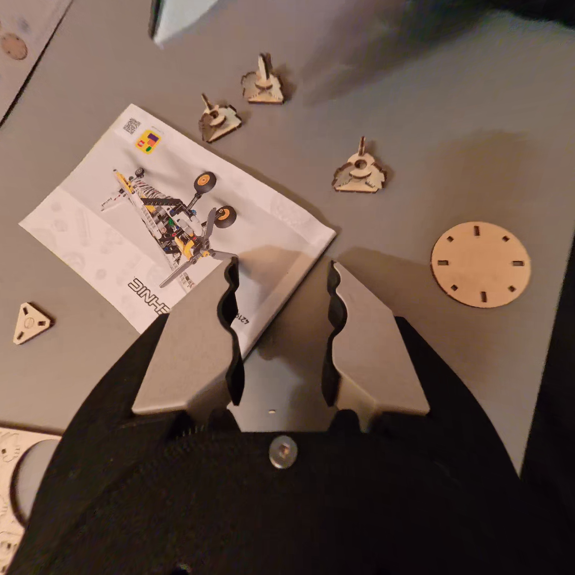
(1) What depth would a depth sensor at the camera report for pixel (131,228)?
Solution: 7.1 inches
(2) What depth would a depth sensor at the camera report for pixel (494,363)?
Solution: 5.4 inches
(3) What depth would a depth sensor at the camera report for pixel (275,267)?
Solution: 6.4 inches
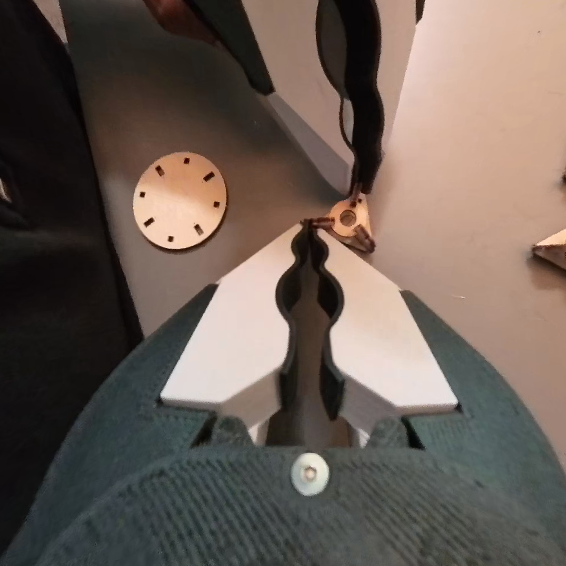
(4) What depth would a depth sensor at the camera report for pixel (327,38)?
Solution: 4.6 inches
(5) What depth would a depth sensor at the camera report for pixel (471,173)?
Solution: 5.6 inches
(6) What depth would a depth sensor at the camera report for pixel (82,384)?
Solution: 5.6 inches
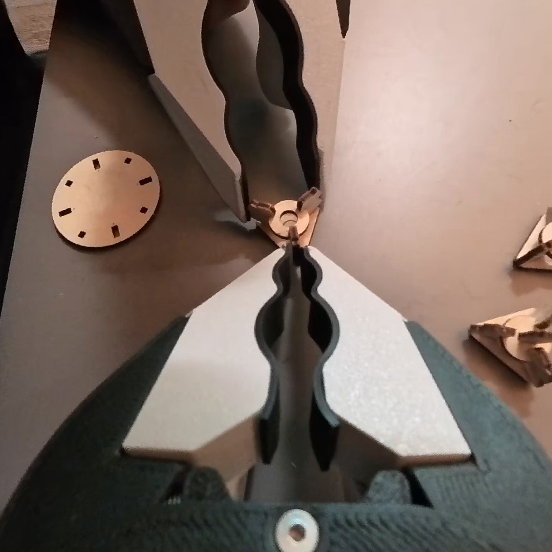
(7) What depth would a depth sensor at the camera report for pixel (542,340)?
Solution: 4.7 inches
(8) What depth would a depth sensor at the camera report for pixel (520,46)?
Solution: 7.4 inches
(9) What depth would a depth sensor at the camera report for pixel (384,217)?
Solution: 6.5 inches
